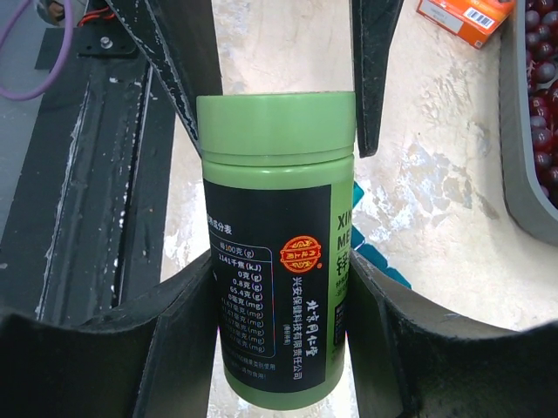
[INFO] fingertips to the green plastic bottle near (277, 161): 6.6 centimetres
